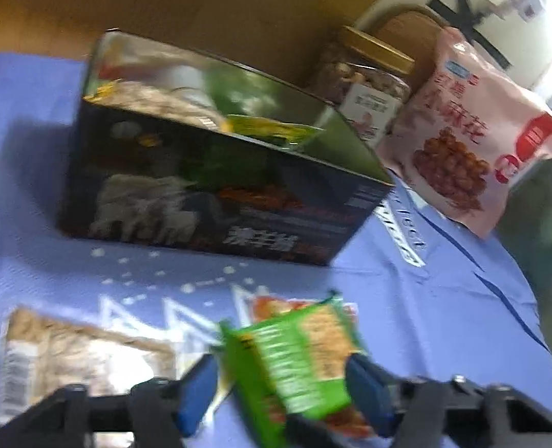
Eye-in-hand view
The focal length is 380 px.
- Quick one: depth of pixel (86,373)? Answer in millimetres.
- 137 millimetres from the camera.
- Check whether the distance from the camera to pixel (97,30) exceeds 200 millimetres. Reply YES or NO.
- YES
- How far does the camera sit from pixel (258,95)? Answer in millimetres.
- Somewhere near 310 millimetres.
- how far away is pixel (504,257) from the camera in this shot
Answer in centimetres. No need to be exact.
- About 51 centimetres.
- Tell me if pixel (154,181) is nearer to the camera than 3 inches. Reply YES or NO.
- NO
